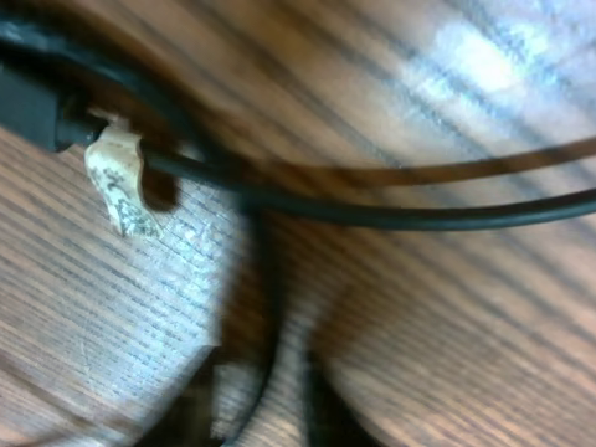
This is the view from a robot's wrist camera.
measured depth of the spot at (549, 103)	0.06 metres
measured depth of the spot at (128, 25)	0.06 metres
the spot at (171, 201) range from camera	0.08 metres
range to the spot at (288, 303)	0.09 metres
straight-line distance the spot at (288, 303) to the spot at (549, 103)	0.06 metres
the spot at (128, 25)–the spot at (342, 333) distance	0.07 metres
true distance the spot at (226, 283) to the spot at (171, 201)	0.02 metres
